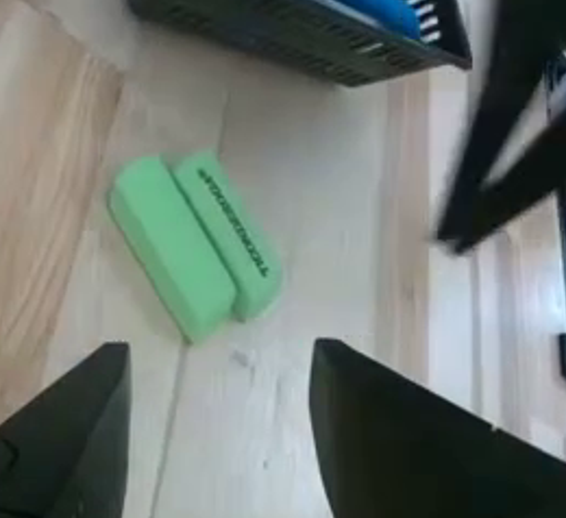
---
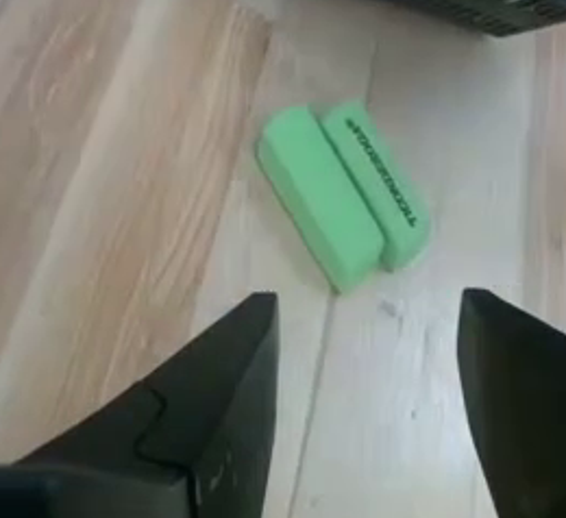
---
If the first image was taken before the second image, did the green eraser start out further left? yes
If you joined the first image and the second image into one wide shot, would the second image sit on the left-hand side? yes
